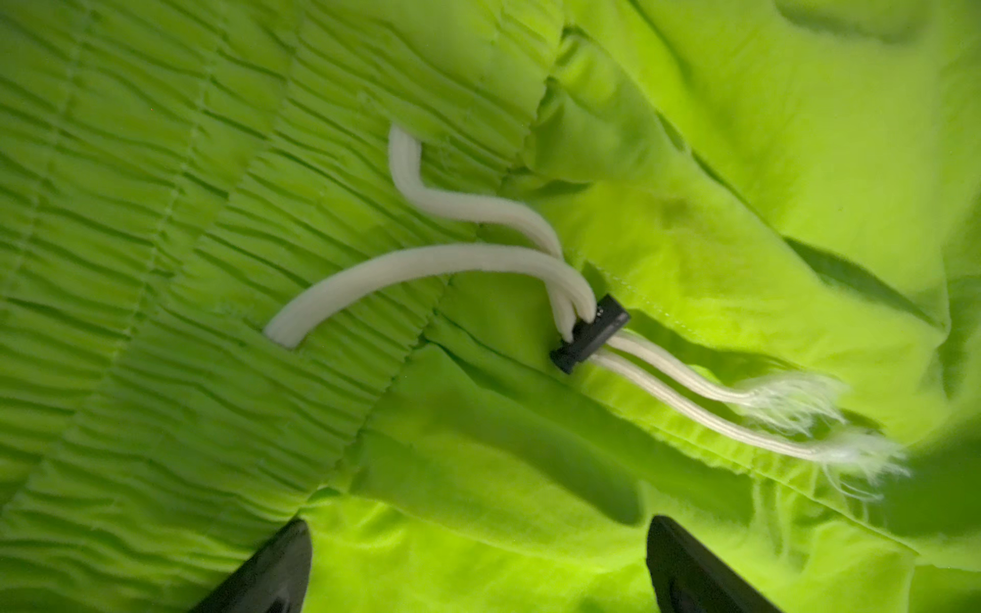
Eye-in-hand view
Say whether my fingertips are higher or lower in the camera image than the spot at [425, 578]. higher
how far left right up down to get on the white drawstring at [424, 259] 0.012 m to the left and 0.065 m up
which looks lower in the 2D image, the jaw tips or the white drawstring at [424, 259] the jaw tips
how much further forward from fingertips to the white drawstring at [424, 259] 0.019 m
